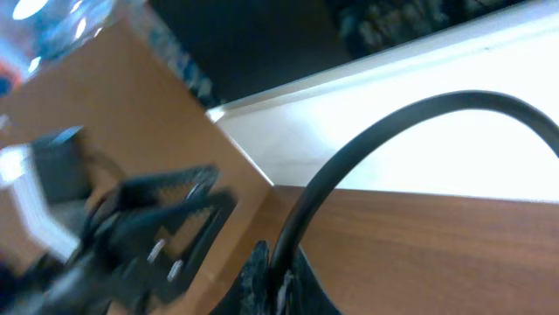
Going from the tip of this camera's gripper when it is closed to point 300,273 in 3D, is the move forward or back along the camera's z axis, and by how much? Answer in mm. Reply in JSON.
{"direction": "back", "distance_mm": 26}

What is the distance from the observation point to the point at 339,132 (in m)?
0.731

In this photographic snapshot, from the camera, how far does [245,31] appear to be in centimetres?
72.2

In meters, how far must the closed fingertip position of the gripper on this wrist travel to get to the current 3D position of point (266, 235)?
0.928

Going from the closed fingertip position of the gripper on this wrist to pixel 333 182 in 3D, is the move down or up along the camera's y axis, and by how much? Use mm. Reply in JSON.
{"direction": "up", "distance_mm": 27}

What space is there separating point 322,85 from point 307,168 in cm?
36.2

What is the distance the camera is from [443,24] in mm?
477

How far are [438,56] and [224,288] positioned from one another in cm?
87.7

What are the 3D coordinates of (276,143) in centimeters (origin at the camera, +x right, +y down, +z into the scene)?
(-0.2, -4.3, 92.0)

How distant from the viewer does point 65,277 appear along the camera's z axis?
180 millimetres

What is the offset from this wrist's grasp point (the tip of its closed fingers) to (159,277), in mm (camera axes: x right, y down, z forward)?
(-77, 45, 90)

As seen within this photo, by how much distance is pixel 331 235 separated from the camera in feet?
2.693

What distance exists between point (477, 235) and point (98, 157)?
93.7cm

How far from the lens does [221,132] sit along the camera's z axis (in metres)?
1.035

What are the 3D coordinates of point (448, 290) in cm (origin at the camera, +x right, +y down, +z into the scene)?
(33.8, 26.5, 55.3)

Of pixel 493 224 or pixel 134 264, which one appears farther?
pixel 493 224

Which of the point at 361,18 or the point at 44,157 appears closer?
the point at 44,157

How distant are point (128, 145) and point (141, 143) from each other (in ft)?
0.113

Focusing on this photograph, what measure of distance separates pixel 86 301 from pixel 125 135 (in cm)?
71.8

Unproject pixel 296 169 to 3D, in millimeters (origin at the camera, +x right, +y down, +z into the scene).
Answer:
(67, 45, 983)

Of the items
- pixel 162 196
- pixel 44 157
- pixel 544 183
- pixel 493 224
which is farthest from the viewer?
pixel 493 224

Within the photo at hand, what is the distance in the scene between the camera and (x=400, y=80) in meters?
0.534

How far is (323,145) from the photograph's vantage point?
808 mm

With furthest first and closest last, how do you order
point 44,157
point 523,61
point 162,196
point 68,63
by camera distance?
point 68,63, point 523,61, point 162,196, point 44,157

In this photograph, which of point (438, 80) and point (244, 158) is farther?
point (244, 158)

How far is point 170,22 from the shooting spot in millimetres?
832

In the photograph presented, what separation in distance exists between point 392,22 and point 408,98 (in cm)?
14.6
